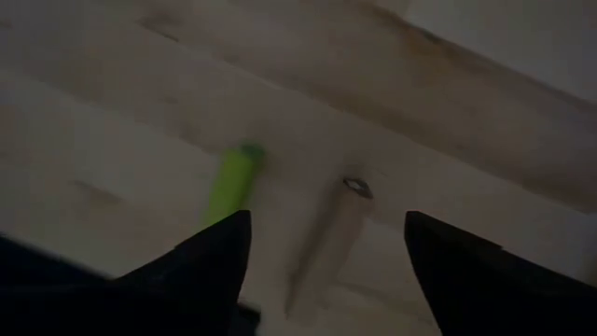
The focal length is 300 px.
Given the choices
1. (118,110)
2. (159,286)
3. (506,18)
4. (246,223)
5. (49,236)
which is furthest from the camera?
(49,236)

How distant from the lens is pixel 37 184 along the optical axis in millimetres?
179

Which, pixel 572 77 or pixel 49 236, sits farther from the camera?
pixel 49 236

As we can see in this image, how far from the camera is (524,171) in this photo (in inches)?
5.68

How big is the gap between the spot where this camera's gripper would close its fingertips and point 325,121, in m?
0.057

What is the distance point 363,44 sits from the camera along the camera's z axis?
0.444ft

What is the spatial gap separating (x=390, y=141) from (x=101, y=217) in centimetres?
17.3

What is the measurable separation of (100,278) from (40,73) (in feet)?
0.420

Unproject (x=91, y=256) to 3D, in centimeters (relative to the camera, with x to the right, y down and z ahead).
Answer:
(-13.4, 5.5, 19.2)

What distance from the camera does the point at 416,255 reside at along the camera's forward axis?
0.096 m

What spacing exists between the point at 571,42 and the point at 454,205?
8.4 cm

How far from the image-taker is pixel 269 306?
7.39 inches

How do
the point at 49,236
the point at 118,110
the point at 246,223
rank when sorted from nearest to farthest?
the point at 246,223
the point at 118,110
the point at 49,236

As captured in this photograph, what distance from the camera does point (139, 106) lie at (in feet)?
0.514

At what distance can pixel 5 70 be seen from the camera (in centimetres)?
15.9

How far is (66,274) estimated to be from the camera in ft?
0.651

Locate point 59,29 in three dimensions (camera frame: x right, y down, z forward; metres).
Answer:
(-0.121, -0.070, 0.149)

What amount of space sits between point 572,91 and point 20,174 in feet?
0.958

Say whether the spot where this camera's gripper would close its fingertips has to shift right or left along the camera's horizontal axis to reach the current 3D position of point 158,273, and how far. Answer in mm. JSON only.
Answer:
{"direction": "left", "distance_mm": 40}

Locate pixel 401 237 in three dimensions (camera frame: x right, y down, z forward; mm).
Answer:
(54, 36, 163)

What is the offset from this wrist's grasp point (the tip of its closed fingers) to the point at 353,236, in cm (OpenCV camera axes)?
(1.8, 1.8, 5.7)

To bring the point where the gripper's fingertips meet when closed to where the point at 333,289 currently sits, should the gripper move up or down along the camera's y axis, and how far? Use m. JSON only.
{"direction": "down", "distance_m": 0.052}

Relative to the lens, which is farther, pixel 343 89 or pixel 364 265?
pixel 364 265

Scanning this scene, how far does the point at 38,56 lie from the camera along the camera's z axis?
0.507ft

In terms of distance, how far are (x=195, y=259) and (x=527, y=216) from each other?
0.527 feet

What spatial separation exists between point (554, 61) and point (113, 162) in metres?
0.222

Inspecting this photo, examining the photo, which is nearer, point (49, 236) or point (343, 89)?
point (343, 89)
